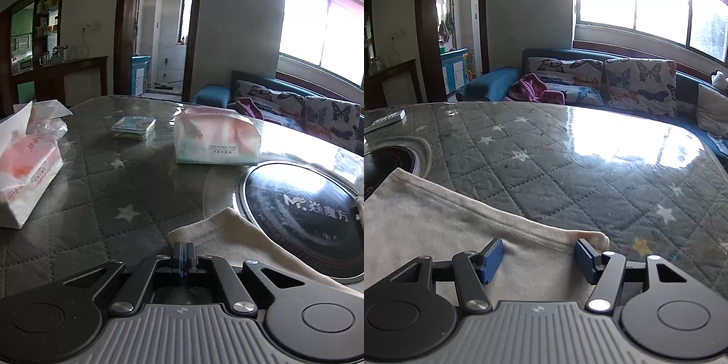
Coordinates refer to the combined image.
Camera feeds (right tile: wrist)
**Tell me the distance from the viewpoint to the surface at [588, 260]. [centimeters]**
11.3 cm

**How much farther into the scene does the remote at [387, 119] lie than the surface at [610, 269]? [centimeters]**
32.3 cm

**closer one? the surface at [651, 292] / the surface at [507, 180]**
The surface at [651, 292]

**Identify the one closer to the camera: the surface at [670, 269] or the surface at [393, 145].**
The surface at [670, 269]

